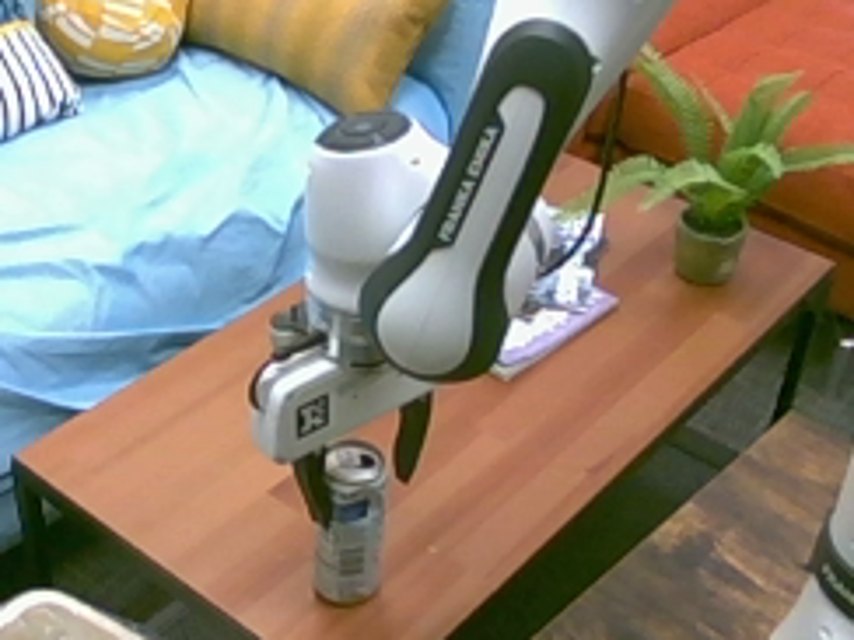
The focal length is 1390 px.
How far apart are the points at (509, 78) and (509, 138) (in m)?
0.035
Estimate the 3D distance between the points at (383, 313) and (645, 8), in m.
0.246
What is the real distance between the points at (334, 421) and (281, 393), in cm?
6.6
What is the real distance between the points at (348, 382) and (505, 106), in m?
0.316
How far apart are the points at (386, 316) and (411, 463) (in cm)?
30.3
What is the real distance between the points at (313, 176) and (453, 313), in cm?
16.3
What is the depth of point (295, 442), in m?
1.050
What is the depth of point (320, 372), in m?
1.032
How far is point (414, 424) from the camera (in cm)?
114.2
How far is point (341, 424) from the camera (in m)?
1.073
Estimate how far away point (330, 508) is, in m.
1.125
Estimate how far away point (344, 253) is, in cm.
98.0
